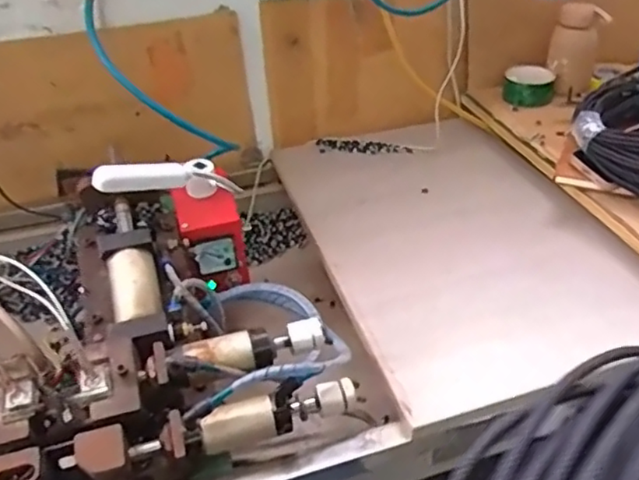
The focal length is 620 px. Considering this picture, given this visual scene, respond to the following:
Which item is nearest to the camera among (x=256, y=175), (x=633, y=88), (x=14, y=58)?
(x=633, y=88)

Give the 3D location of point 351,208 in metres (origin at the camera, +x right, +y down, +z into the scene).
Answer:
(0.046, -0.044, 0.855)

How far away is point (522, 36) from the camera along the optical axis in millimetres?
983

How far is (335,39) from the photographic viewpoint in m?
0.982

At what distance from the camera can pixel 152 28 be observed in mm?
908

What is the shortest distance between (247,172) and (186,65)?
19.0 centimetres

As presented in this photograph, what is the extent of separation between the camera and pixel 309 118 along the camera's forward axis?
104.8cm

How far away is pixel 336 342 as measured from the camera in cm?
59.4

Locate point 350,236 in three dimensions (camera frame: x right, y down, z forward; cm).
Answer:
(4.1, -0.4, 79.2)

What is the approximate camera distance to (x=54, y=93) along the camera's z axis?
93.7 centimetres

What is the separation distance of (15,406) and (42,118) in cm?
56.3

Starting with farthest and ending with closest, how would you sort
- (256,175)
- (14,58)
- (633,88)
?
1. (256,175)
2. (14,58)
3. (633,88)

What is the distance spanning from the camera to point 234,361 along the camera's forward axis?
1.819ft

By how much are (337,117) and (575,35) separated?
1.361ft

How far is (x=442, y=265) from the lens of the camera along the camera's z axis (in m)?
0.736

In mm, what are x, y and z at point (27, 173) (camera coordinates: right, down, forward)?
(-440, -101, 987)

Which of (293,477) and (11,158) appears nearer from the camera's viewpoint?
(293,477)

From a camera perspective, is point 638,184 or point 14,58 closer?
point 638,184

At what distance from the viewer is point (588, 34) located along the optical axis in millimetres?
965

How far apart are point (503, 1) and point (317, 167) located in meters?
0.389

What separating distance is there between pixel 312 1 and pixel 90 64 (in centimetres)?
33.6

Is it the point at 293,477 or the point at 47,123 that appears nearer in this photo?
the point at 293,477

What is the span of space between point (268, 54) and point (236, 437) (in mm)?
644
